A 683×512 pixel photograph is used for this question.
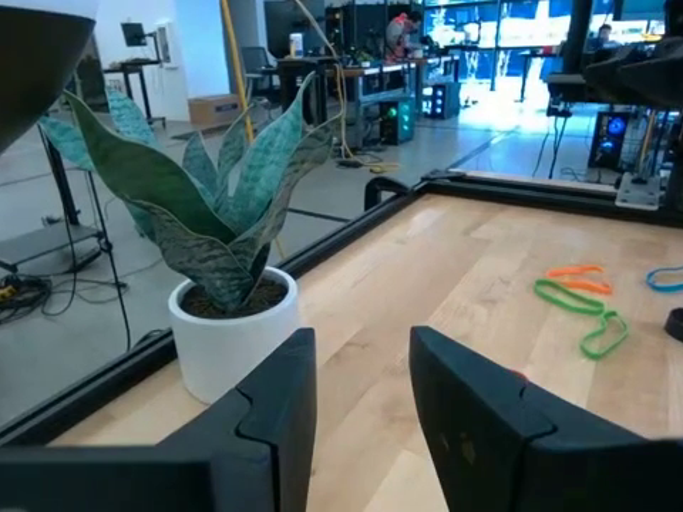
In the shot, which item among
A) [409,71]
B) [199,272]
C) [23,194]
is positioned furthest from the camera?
[409,71]

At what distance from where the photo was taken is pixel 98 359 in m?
1.765

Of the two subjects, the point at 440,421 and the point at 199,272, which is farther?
the point at 199,272

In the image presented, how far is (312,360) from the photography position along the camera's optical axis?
9.2 centimetres

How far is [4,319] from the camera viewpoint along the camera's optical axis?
2.045 metres

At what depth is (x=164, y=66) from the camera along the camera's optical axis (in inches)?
188.52

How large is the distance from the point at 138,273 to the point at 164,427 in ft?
7.624

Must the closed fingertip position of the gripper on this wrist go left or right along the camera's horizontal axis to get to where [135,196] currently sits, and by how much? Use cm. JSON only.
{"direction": "left", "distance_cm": 12.1}

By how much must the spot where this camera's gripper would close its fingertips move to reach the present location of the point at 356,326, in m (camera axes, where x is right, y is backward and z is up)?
(0.009, -0.320, -0.045)

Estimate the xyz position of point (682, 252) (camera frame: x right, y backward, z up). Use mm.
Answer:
(401, -562, 4)

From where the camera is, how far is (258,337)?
31.7cm

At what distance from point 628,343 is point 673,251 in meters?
0.236

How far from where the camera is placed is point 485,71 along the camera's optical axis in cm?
470.9

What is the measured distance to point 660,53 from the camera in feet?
1.599

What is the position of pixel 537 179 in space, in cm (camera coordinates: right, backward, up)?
(33.1, -80.1, 12.9)

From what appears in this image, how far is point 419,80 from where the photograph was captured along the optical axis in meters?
4.738

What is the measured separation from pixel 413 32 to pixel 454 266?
14.850 ft

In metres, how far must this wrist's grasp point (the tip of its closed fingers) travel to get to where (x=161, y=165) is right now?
0.187

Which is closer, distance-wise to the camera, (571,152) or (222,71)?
(571,152)

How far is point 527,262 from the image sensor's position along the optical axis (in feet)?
1.781

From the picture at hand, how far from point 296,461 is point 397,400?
0.920 feet

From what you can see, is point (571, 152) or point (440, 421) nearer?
point (440, 421)

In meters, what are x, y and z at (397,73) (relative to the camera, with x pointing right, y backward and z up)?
(0.547, -4.584, 1.800)

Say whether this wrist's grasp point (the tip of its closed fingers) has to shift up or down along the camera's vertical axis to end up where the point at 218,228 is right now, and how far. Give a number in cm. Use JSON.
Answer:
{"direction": "up", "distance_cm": 3.8}

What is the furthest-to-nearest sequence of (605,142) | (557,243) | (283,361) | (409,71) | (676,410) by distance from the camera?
(409,71), (605,142), (557,243), (676,410), (283,361)

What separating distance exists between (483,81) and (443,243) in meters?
4.696

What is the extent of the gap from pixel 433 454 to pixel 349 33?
15.258 ft
